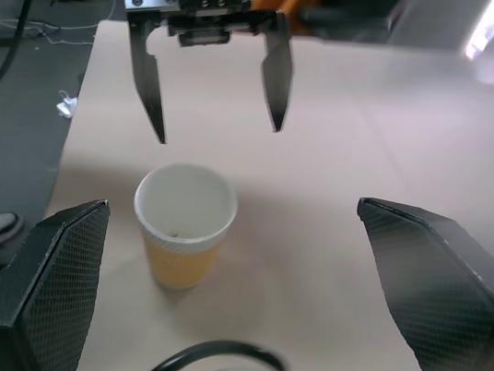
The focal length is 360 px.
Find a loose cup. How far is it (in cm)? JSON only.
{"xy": [183, 222], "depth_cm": 31.3}
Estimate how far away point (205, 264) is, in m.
0.284
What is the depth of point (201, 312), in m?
0.291
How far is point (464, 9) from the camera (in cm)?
88.0
